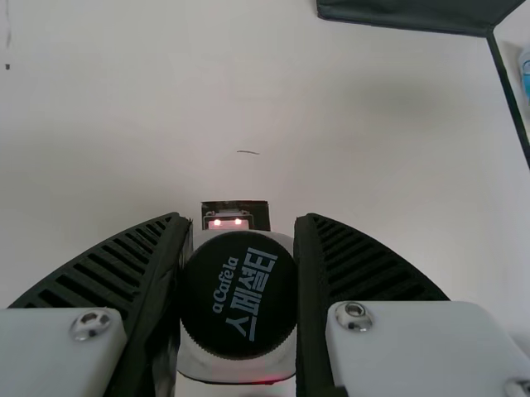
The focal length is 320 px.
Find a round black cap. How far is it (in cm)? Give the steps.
Location: (238, 287)
Edge pixels: (238, 231), (238, 358)
Size in the image = 358 - 231 = 127 px
True size ≈ 3.8 cm
Distance from the camera = focal length · true size / size in the image = 320 · 3.8 / 127 = 9.6 cm
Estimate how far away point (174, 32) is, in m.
0.389
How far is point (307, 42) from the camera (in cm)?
43.4
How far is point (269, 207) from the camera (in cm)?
35.6
